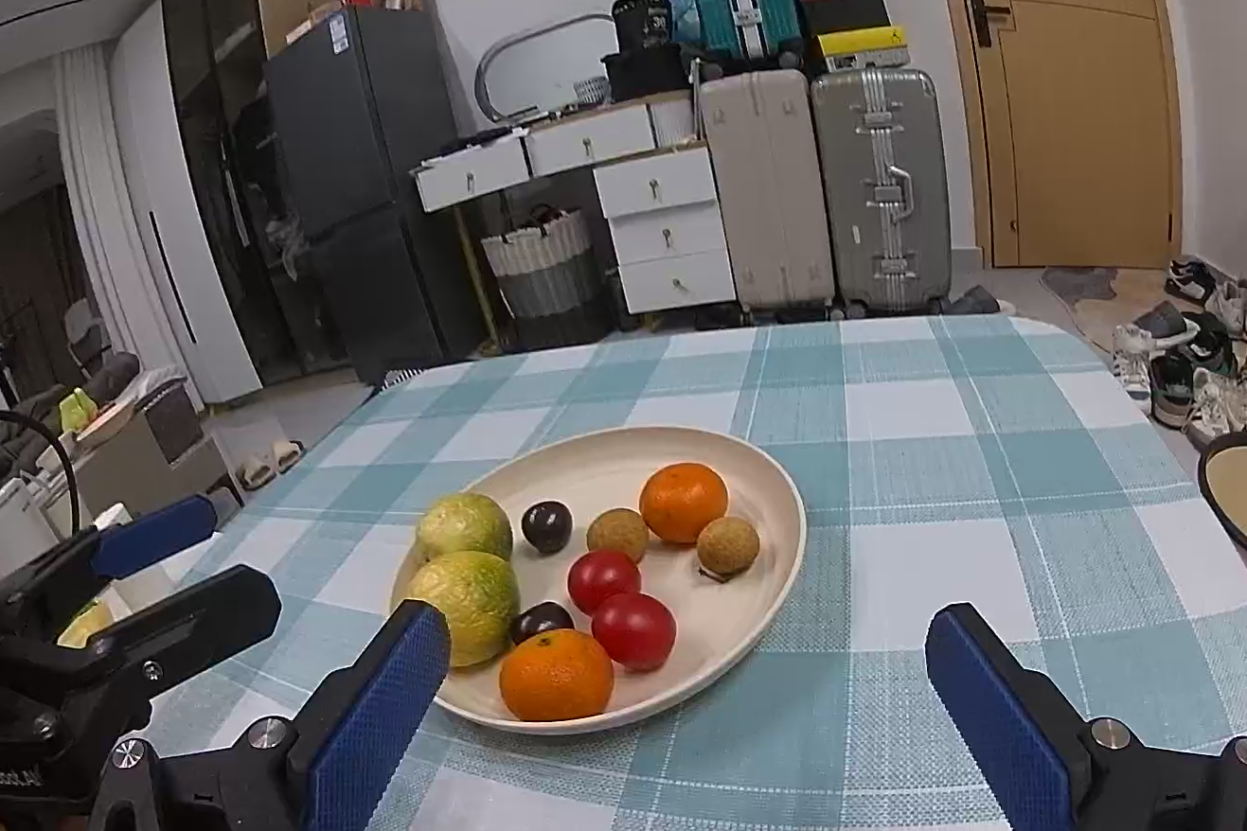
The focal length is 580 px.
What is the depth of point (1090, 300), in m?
1.601
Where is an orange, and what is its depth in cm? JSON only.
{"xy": [558, 677], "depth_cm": 18.1}
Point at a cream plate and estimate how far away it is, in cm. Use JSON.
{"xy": [600, 471], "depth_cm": 32.9}
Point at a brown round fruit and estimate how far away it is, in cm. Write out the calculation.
Location: (621, 527)
Edge pixels: (590, 524), (649, 540)
Apparent size = √((649 - 590)² + (540 - 524)²) = 61 px
True size ≈ 2.7 cm
Distance from the camera = focal length × true size / apparent size = 580 × 2.7 / 61 = 25.7 cm
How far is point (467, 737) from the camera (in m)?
0.198
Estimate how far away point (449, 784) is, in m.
0.179
